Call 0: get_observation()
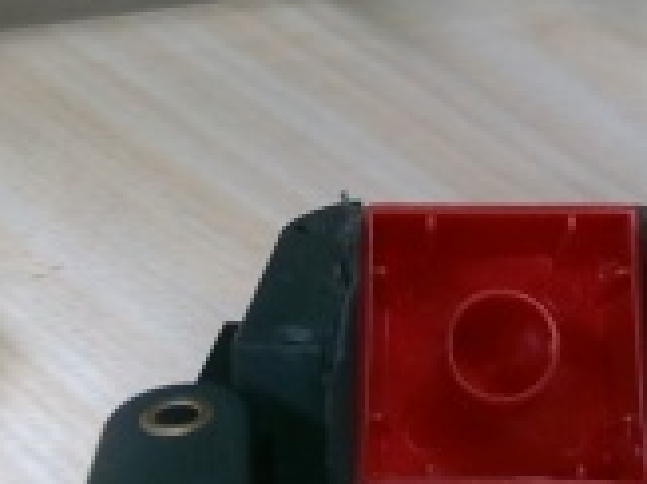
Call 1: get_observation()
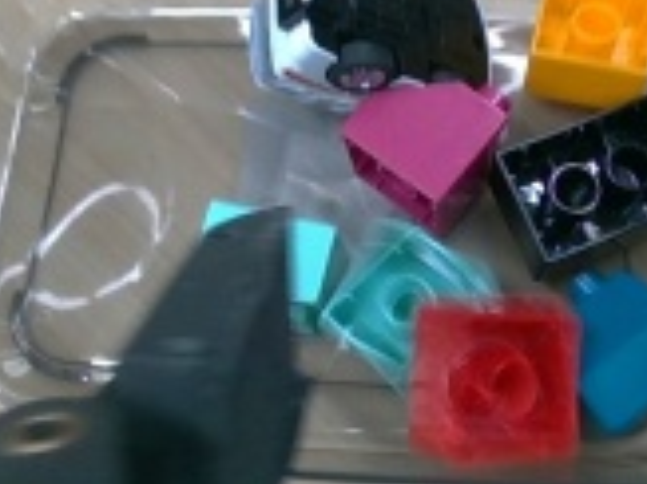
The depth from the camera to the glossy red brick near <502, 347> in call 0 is 0.09 m.
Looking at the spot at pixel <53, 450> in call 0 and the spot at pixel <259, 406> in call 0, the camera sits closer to the spot at pixel <259, 406> in call 0.
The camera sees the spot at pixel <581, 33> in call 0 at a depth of 0.14 m.
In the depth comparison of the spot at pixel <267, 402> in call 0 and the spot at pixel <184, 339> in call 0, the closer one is the spot at pixel <267, 402> in call 0.
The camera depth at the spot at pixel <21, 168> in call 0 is 0.15 m.
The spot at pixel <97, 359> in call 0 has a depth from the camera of 0.14 m.
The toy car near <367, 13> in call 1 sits 0.21 m from the camera.
